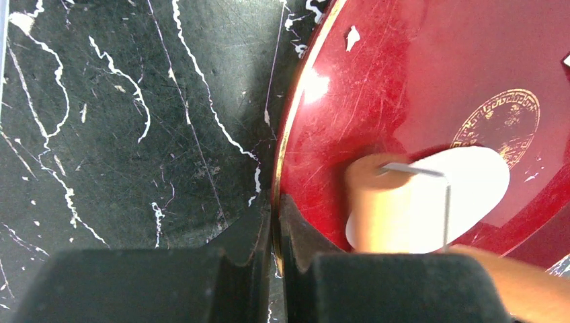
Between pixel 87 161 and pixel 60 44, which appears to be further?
pixel 87 161

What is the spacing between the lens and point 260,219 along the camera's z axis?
0.104m

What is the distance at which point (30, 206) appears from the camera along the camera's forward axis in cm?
11.7

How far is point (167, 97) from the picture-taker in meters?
0.113

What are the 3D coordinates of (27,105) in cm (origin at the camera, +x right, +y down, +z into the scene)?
(-8.8, -2.1, 10.0)

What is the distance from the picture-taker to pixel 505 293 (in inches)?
4.69

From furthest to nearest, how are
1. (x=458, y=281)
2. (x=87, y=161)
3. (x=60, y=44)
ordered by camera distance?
1. (x=87, y=161)
2. (x=60, y=44)
3. (x=458, y=281)

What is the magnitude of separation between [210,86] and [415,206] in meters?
0.105

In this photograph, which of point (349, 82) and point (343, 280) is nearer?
point (343, 280)

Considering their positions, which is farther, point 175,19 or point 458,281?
point 175,19

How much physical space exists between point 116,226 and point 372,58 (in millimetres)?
137

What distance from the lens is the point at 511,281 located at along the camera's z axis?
0.121 metres

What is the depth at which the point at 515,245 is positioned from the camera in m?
0.250

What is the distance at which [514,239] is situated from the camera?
24.5cm

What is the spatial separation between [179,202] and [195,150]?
0.092ft

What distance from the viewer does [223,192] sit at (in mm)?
141

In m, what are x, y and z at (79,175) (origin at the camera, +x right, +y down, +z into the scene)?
(-0.081, 0.004, 0.116)

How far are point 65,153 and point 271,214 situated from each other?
0.279 feet

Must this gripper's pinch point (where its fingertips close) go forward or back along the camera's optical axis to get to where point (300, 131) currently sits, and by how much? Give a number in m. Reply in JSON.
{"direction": "back", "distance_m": 0.018}

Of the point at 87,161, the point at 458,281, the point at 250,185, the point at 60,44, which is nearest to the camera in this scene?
the point at 458,281

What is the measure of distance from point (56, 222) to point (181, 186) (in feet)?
0.176

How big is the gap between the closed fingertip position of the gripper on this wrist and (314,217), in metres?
0.026

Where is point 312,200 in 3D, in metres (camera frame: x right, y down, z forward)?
(0.017, 0.019, 0.153)

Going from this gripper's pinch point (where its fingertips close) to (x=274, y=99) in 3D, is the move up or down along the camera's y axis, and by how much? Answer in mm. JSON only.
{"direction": "up", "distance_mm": 46}

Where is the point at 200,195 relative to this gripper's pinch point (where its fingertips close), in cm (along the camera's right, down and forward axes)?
(-3.5, -0.3, -1.2)

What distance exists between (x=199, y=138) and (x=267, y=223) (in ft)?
0.160

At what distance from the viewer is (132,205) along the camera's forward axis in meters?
0.130
